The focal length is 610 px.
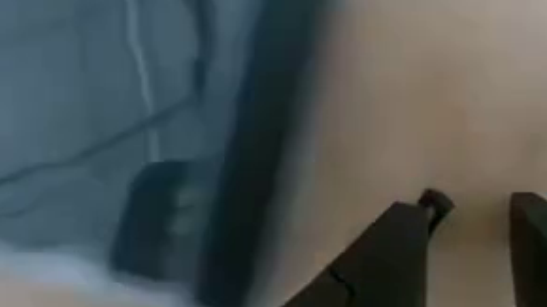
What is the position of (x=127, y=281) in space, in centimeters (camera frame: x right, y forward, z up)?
(-2.3, 10.7, -2.0)

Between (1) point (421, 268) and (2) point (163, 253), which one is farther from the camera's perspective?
(2) point (163, 253)

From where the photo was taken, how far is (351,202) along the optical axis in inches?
3.84

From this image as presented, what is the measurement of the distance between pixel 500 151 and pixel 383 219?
21 millimetres

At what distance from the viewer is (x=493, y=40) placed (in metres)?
0.090

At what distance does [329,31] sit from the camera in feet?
0.307

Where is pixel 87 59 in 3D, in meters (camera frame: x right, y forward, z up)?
(-0.028, 0.104, 0.015)

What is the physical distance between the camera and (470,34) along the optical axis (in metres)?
0.091

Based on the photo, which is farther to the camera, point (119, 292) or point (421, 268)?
point (119, 292)

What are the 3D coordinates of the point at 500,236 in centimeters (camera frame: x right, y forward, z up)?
(3.6, 9.4, -1.4)

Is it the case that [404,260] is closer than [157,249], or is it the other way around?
[404,260]

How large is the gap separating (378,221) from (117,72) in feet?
0.154

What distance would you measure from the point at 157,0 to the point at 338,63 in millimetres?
30

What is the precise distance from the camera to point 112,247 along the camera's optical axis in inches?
4.23

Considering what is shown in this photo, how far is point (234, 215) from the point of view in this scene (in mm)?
101

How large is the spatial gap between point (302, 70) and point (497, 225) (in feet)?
0.129

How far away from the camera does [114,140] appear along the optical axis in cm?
10.5

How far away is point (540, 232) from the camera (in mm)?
83

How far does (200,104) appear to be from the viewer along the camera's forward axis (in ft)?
0.327
